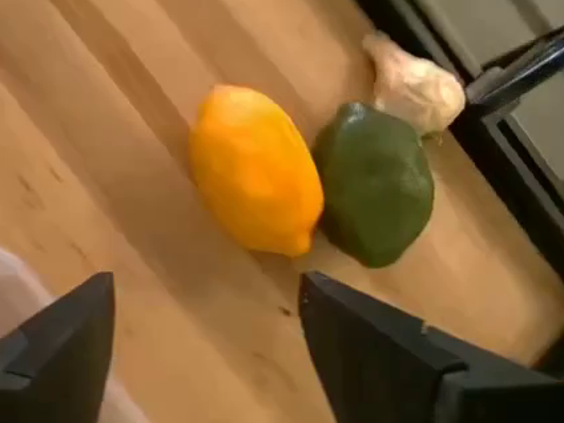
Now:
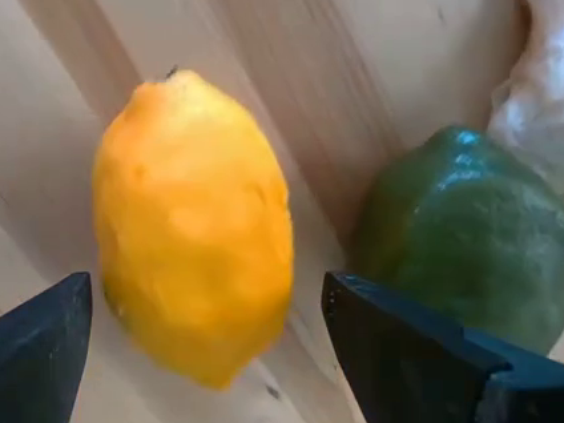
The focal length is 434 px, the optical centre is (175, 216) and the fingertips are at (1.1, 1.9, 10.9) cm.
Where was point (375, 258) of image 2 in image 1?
[325, 174]
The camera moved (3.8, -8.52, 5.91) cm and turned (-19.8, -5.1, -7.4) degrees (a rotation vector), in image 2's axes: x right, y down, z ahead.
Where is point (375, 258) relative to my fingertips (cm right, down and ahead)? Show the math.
In image 1: (325, 174)
Lens distortion: small
With the camera's turn undone = (325, 174) rotated by (19.8, 5.1, 7.4) degrees = (402, 32)
Parallax in y = 32 - 258 = -226 px
Pixels from centre = 32 - 216 = -184 px
Depth = (focal length * move down - pixels from centre * move ahead) / parallax = (434 * (-8.52) - (-184) * 5.91) / (-226) = (-3697.68 - (-1087.44)) / (-226) = -2610.24 / (-226) = 11.5 cm
Right of the camera = (x - centre x) * depth / focal length = (375 - 175) * 11.5 / 434 = 5.3 cm
Down from the camera = (y - centre y) * depth / focal length = (258 - 216) * 11.5 / 434 = 1.1 cm
Offset = (right, down, depth) - fingertips = (5.3, 1.1, 11.5) - (1.1, 1.9, 10.9) = (4.2, -0.8, 0.6) cm
Would the fingertips close on that exact spot? maybe
